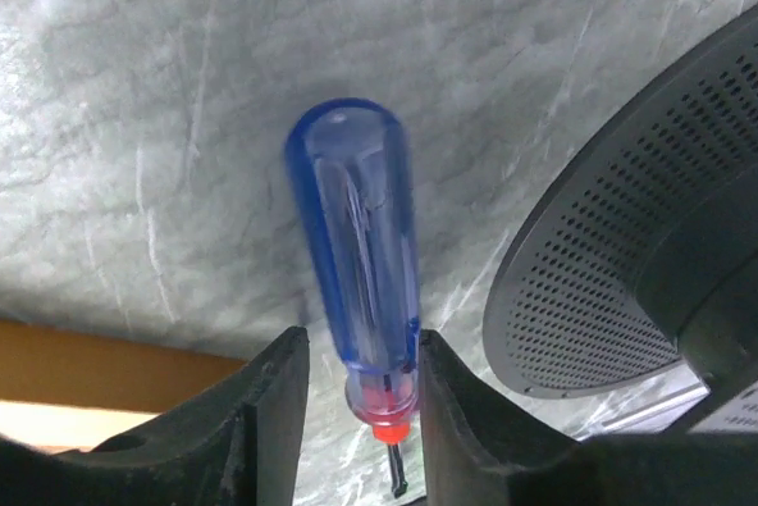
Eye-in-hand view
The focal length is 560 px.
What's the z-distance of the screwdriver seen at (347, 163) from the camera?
11.0 centimeters.
